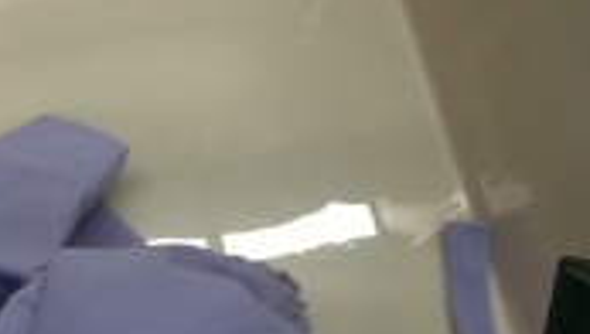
1. What's the straight distance from point [318, 172] over to point [431, 216] in millimetres? Leave out the unit.
33
2. What's the z-distance of point [28, 8] from the camera in millimetres? Leave out the unit.
218
3. which of point [318, 172] and point [42, 195] does the camera see from farther away
point [318, 172]
4. What's the camera depth reading for point [243, 100] in millimetres? Leave out the unit.
219
5. How far from the camera would you say point [431, 216] is in millimetres? Leave out the unit.
215
